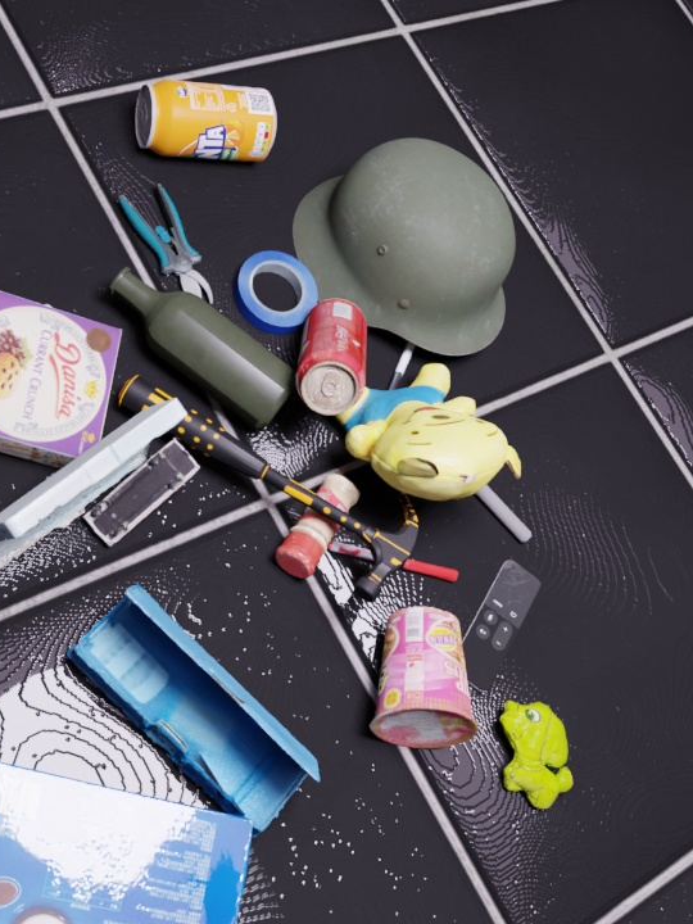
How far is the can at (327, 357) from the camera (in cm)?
117.9
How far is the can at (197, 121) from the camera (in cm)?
128.6
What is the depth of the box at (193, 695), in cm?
101.2
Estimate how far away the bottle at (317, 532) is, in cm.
115.2
